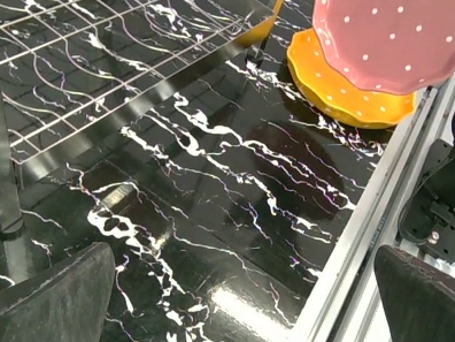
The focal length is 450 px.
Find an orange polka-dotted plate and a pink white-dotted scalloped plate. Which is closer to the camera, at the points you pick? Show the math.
Orange polka-dotted plate: at (357, 107), depth ≈ 59.3 cm
Pink white-dotted scalloped plate: at (401, 15), depth ≈ 49.5 cm
Comparison: 49.5 < 59.3
Closer: pink white-dotted scalloped plate
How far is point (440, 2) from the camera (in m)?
0.473
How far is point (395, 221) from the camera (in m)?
0.512
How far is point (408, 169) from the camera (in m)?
0.575
